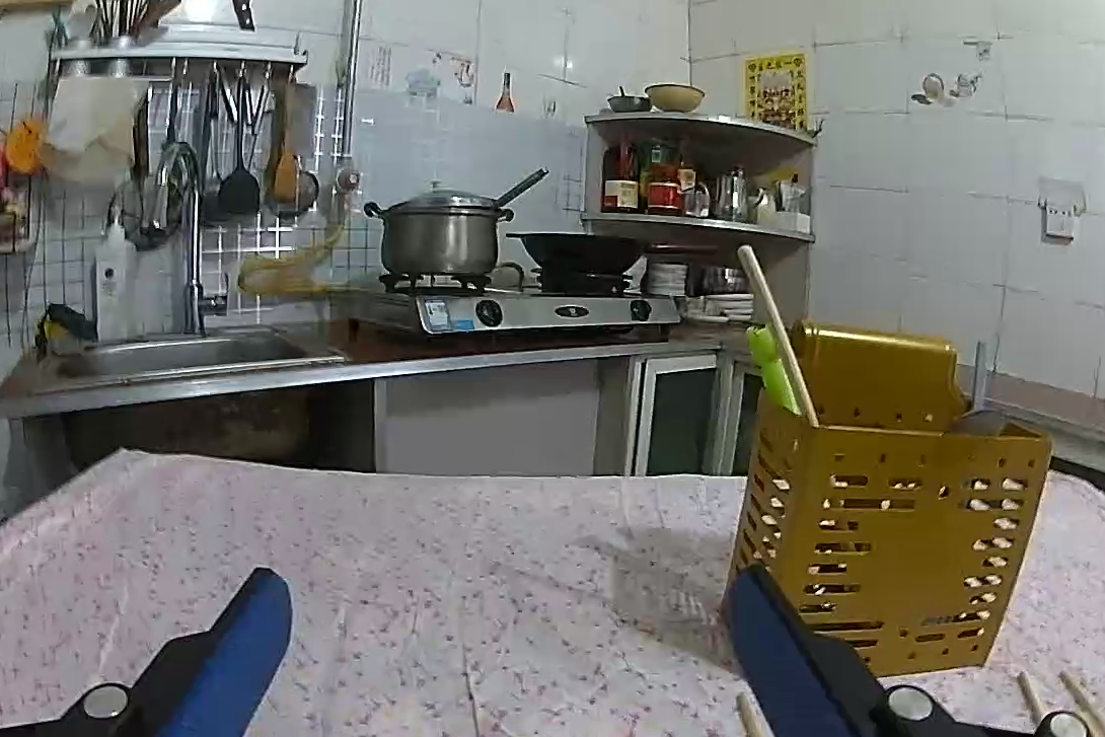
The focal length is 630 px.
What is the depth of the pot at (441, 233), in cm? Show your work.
Actual size ≈ 17.2 cm
Opposite edges: (455, 192), (472, 276)
Apparent size = √((472 - 455)² + (276 - 192)²) = 86 px
Depth = focal length · actual size / apparent size = 630 · 17.2 / 86 = 126.0 cm
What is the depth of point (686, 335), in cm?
149.4
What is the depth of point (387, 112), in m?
1.443
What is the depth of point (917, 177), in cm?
144.6
